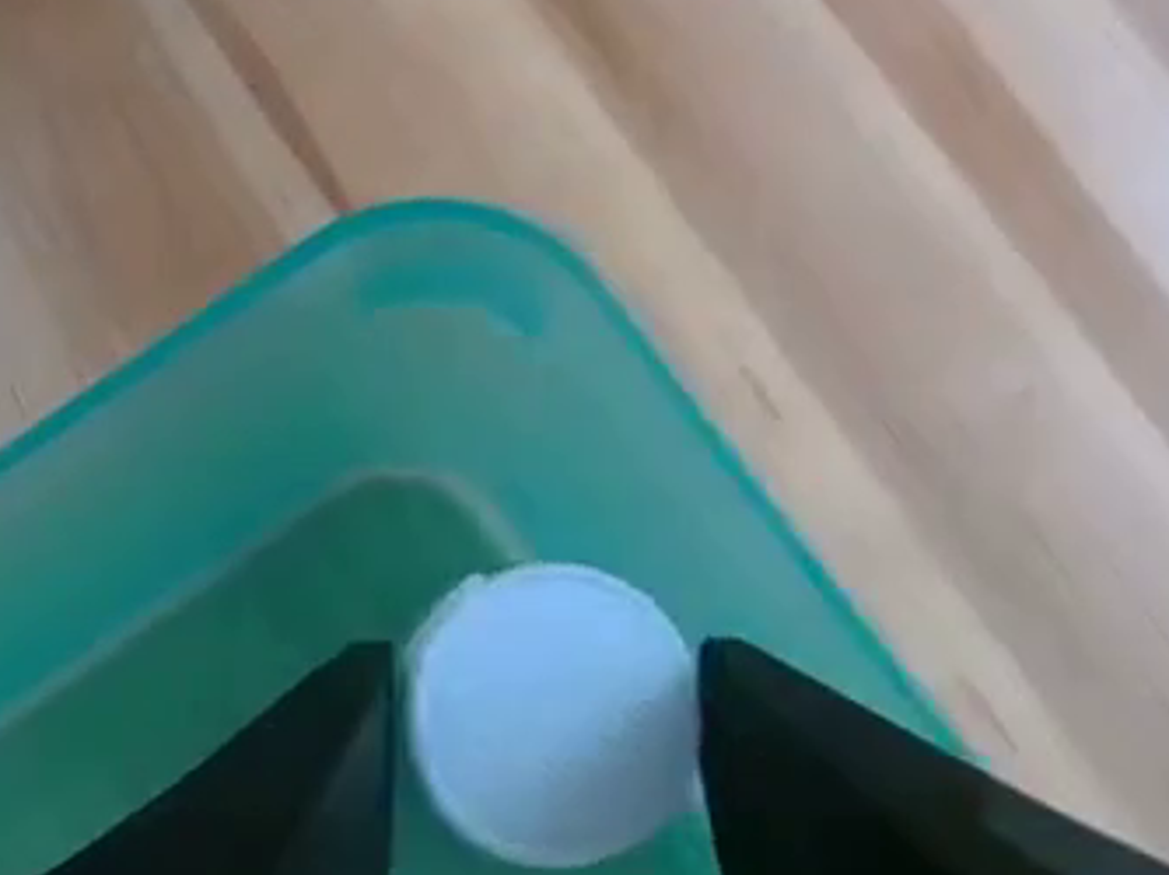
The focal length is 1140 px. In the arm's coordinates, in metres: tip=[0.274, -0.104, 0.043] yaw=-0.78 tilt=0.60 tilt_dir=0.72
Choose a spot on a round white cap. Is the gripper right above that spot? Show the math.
Round white cap: at (551, 719)
Going straight down, the gripper lands at: (565, 686)
Offset right in the picture ≈ -0.004 m
Offset up in the picture ≈ -0.004 m
Picture right, in the arm's axes = (cos(yaw), sin(yaw)) = (cos(-0.78), sin(-0.78)) = (0.711, -0.703)
Picture up, in the arm's axes = (-sin(yaw), cos(yaw)) = (0.703, 0.711)
Move = offset right × picture right + offset up × picture up = -0.004 × (0.711, -0.703) + (-0.004) × (0.703, 0.711) = (-0.006, 0.000) m
New position = tip + move = (0.274, -0.104) + (-0.006, 0.000) = (0.268, -0.104) m
Length of the move = √((-0.006)² + 0.000²) = 0.006 m
Lined up (within 0.02 m)? 0.006 < 0.02, so yes
